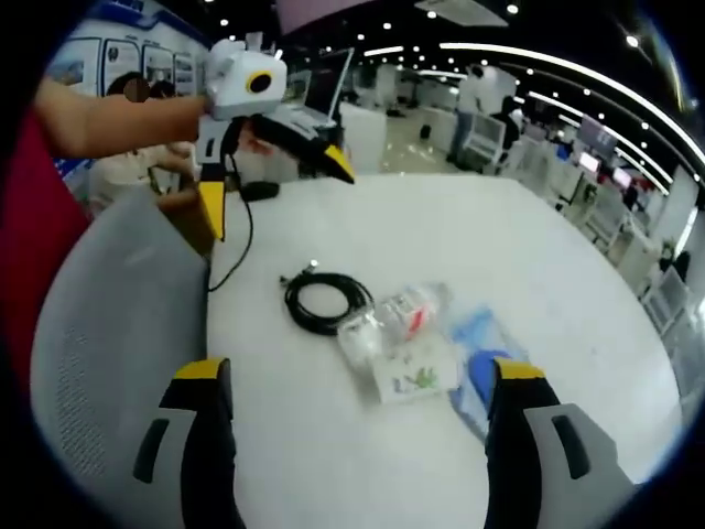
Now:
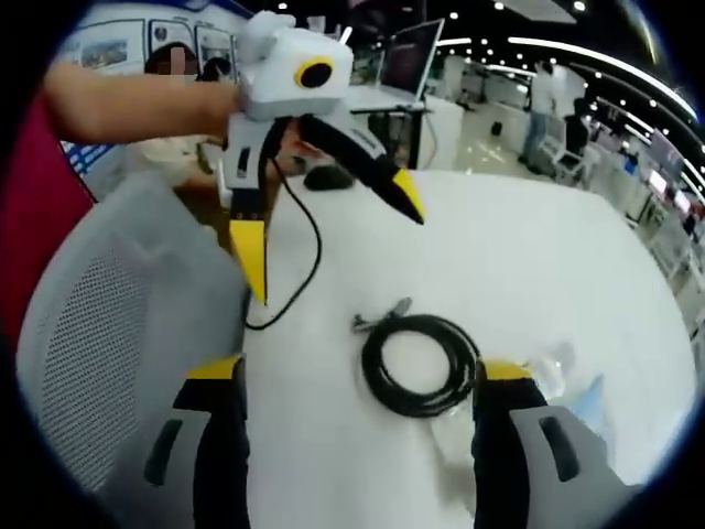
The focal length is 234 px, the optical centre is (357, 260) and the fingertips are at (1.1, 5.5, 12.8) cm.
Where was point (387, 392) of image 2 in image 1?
[305, 320]
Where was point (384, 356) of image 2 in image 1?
[300, 299]
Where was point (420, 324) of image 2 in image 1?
[324, 278]
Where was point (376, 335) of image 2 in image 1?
[293, 286]
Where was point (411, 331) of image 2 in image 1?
[318, 283]
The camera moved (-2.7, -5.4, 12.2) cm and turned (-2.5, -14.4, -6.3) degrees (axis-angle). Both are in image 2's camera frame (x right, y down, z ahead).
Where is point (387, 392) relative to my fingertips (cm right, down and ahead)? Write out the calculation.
Same point in image 1: (305, 320)
Lens distortion: too large to triangulate
Estimated depth ~ 17.0 cm
Right of the camera ~ 2.5 cm
Down from the camera ~ 11.0 cm
Offset = (right, down, depth) - fingertips = (2.5, 11.0, 17.0) - (1.1, 5.5, 12.8) = (1.4, 5.5, 4.2) cm
Is that point where the fingertips would close? no
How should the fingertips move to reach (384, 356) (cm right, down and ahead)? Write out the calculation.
Same point in image 1: (300, 299)
Lens distortion: small
Corrected for the turn = (300, 299) rotated by (2.5, 14.4, 6.3) degrees = (357, 284)
Disparity in y = 284 - 356 = -72 px
Pixels from centre = 284 - 260 = 24 px
Depth = (focal length * move down - pixels from centre * move ahead) / disparity = (234 * (-5.4) - 24 * 12.2) / (-72) = (-1263.6 - 292.8) / (-72) = -1556.4 / (-72) = 21.6 cm
Right of the camera ~ 2.6 cm
Down from the camera ~ 9.5 cm
Offset = (right, down, depth) - fingertips = (2.6, 9.5, 21.6) - (1.1, 5.5, 12.8) = (1.5, 4.0, 8.8) cm
Is that point where the fingertips would close? no
